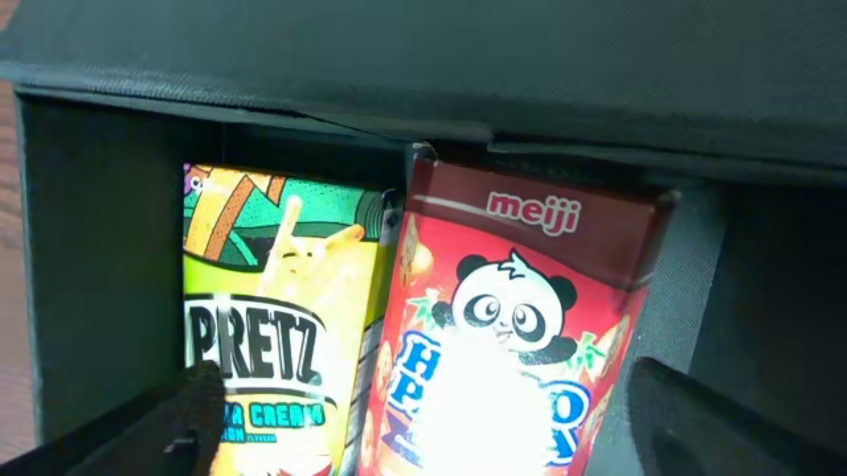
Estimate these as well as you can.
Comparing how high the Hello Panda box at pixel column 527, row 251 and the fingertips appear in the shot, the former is higher.
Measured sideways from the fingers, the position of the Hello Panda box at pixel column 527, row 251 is 2.8cm to the right.
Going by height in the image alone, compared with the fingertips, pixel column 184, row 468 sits lower.
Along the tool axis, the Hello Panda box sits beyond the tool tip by 2.9cm.
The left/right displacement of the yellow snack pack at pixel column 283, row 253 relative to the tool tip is 4.6cm to the left.
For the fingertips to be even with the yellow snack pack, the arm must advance 5.8cm.
